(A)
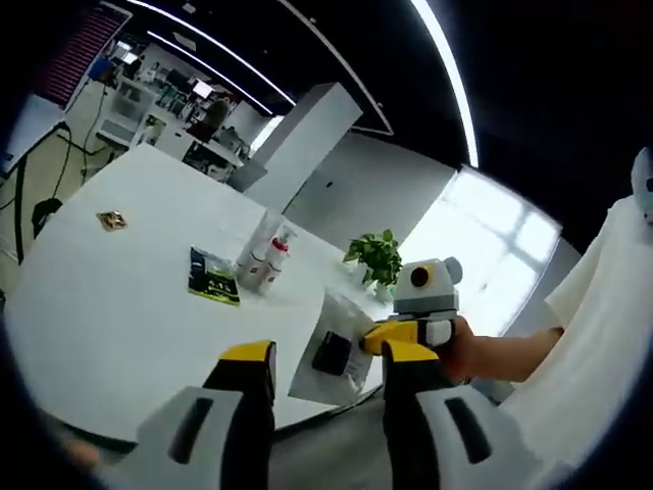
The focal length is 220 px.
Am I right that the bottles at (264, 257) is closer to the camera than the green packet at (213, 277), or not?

nope

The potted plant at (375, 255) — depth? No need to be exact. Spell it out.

one hundred nineteen centimetres

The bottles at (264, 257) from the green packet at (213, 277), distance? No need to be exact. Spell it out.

twelve centimetres

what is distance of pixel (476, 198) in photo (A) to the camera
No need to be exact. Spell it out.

two hundred twenty-seven centimetres

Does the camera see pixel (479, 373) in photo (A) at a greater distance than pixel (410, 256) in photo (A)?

nope

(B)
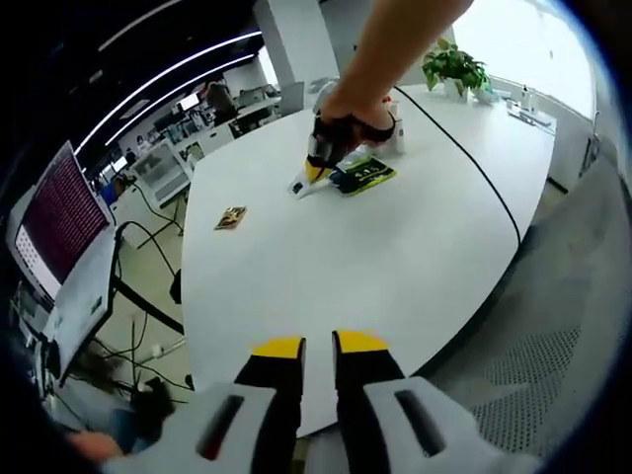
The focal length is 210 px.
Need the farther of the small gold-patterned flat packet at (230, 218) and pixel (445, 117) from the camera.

pixel (445, 117)

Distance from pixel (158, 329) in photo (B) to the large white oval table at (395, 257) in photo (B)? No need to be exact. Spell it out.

one hundred seventy centimetres

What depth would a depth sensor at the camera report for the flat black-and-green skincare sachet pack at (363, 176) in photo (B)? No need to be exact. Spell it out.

thirty-eight centimetres

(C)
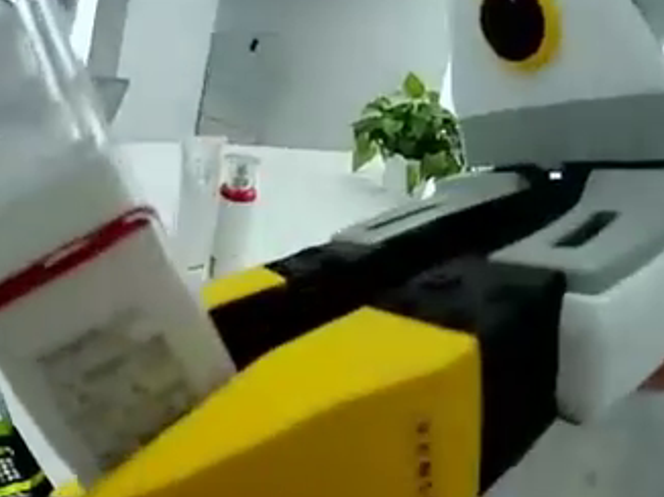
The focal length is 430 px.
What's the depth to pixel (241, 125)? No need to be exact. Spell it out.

three hundred fifty-nine centimetres

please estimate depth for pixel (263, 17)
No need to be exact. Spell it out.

three hundred thirty-two centimetres

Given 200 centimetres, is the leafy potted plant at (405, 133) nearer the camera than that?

yep

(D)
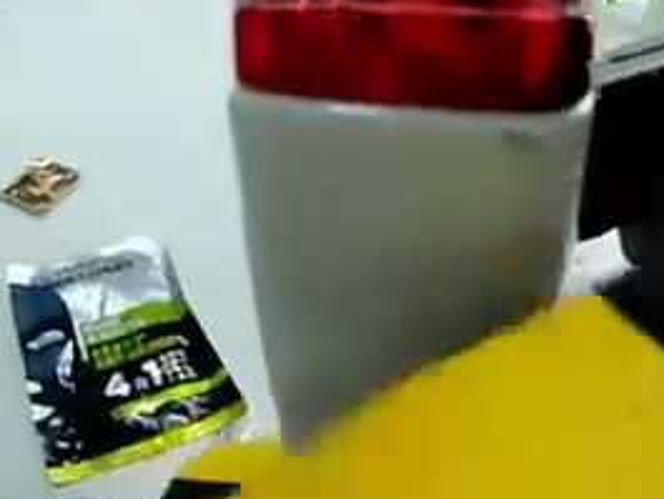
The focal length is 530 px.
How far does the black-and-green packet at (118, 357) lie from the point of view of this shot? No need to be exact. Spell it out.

twenty-nine centimetres

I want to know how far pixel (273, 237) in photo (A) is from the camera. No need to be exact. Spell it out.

forty-nine centimetres

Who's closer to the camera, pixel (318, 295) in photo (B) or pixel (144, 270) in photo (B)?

pixel (318, 295) in photo (B)

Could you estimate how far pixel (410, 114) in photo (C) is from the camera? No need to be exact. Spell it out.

one hundred twenty centimetres

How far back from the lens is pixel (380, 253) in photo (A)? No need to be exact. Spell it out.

one hundred twenty centimetres

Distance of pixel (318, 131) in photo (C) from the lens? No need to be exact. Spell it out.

three hundred seventeen centimetres

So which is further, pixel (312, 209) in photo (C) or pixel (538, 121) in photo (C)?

pixel (312, 209) in photo (C)

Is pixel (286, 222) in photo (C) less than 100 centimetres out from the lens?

yep

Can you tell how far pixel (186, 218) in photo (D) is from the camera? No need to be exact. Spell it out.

thirty-nine centimetres

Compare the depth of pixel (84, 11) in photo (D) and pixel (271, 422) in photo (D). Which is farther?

pixel (84, 11) in photo (D)

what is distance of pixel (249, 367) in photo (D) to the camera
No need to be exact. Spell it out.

thirty centimetres

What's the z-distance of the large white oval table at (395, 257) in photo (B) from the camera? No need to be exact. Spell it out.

twenty-five centimetres

